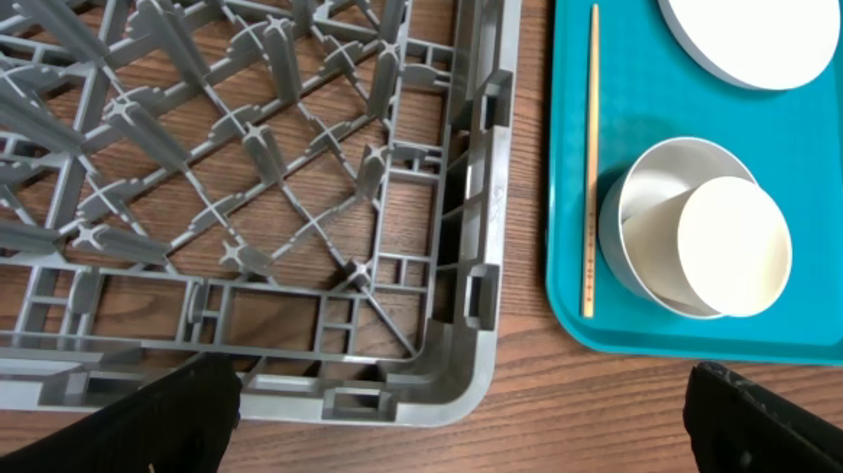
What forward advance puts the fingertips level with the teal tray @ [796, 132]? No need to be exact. 33 centimeters.
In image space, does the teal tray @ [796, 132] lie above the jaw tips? Yes.
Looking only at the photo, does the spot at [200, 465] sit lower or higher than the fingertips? Lower.
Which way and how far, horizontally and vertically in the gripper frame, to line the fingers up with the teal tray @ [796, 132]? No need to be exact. Right by 29 centimeters, down by 4 centimeters.
